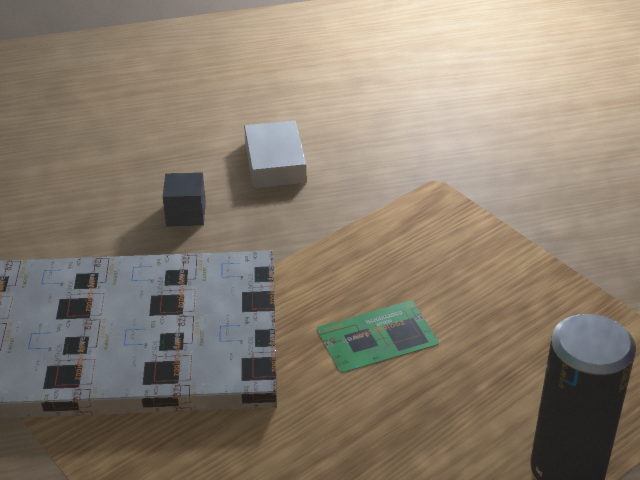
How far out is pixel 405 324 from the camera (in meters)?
0.933

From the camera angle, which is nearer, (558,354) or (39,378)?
(558,354)

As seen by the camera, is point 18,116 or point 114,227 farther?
point 18,116

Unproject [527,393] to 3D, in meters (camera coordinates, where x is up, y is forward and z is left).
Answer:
(-0.117, 0.877, -0.158)

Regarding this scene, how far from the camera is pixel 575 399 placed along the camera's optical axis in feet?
2.414

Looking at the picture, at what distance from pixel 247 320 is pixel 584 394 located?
0.964 ft

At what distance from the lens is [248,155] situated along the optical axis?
1.092m

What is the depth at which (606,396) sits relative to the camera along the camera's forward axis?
73.1 cm

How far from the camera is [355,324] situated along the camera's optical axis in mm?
934

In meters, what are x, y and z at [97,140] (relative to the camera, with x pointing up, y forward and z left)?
(0.098, 1.134, 0.219)

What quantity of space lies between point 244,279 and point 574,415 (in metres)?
0.318

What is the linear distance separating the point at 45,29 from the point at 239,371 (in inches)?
23.05

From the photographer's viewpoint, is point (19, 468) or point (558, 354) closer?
point (558, 354)

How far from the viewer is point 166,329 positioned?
908 millimetres

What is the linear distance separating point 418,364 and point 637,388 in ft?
0.550

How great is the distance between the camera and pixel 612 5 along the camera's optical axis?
1.327m

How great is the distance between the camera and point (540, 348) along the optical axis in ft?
2.994
